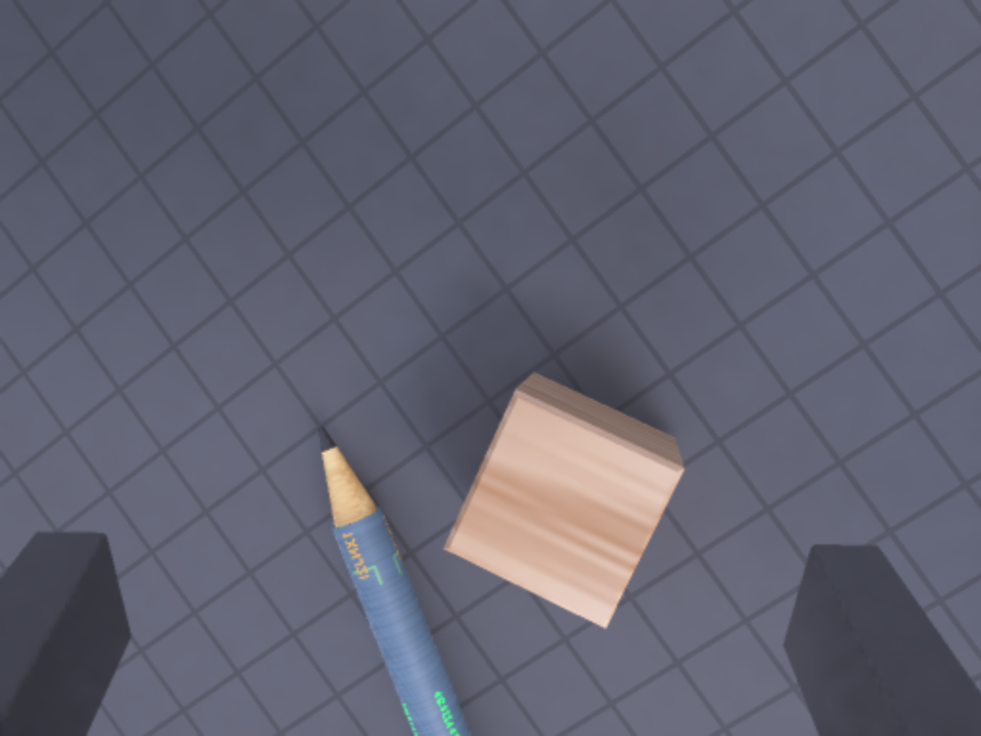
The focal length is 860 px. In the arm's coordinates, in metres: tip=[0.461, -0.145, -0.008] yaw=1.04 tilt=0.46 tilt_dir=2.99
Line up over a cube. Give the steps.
Cube: pixel (568, 499)
Where the gripper would land: (513, 494)
Offset right in the image ~ 0.012 m
Offset up in the image ~ 0.000 m
Image right, in the arm's axes = (cos(yaw), sin(yaw)) = (cos(1.04), sin(1.04)) = (0.506, 0.862)
Image up, in the arm's axes = (-sin(yaw), cos(yaw)) = (-0.862, 0.506)
Move = offset right * image right + offset up * image up = 0.012 * (0.506, 0.862) + 0.000 * (-0.862, 0.506) = (0.006, 0.010) m
New position = tip + move = (0.461, -0.145) + (0.006, 0.010) = (0.467, -0.135) m
Distance to move = sqrt(0.006**2 + 0.010**2) = 0.012 m
Lined up already (within 0.02 m)? 0.012 < 0.02, so yes
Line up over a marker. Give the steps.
Marker: pixel (389, 602)
Where the gripper would land: (513, 494)
Offset right in the image ~ -0.032 m
Offset up in the image ~ -0.035 m
Image right, in the arm's axes = (cos(yaw), sin(yaw)) = (cos(1.04), sin(1.04)) = (0.506, 0.862)
Image up, in the arm's axes = (-sin(yaw), cos(yaw)) = (-0.862, 0.506)
Move = offset right * image right + offset up * image up = -0.032 * (0.506, 0.862) + (-0.035) * (-0.862, 0.506) = (0.014, -0.045) m
New position = tip + move = (0.461, -0.145) + (0.014, -0.045) = (0.475, -0.190) m
Distance to move = sqrt(0.014**2 + (-0.045)**2) = 0.047 m
Lined up already (within 0.02 m)? 0.047 >= 0.02, so no
